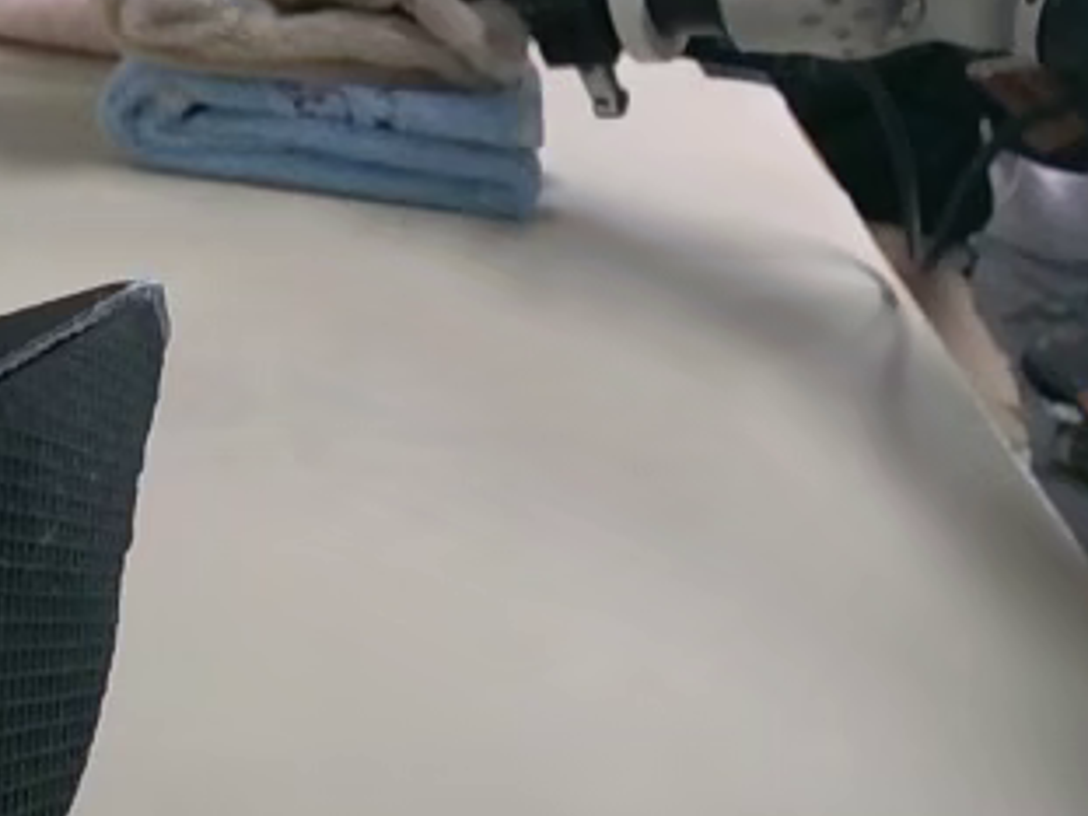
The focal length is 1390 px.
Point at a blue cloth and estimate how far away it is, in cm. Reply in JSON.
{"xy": [421, 148], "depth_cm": 47.6}
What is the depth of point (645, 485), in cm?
32.9
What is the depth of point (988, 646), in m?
0.29
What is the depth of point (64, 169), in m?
0.46
